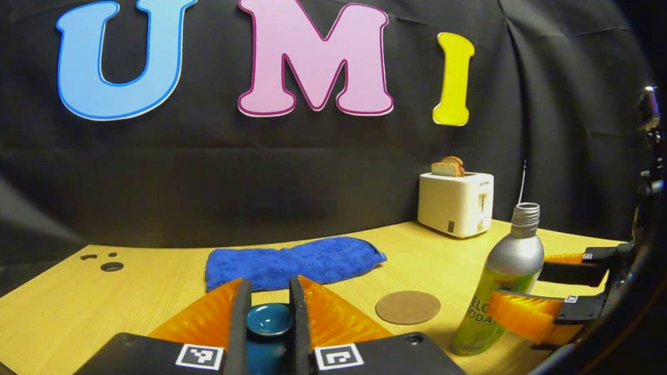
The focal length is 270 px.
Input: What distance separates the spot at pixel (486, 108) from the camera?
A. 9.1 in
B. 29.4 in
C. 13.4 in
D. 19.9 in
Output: B.
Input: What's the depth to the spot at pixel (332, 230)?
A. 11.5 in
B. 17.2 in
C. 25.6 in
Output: C.
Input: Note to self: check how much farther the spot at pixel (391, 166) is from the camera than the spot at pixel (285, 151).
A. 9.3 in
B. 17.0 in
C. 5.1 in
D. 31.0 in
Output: C.
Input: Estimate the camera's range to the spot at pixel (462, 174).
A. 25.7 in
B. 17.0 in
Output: A.
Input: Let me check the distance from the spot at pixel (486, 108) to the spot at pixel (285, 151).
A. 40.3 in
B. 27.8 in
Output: B.
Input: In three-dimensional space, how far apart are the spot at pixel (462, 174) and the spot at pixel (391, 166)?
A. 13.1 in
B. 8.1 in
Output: B.
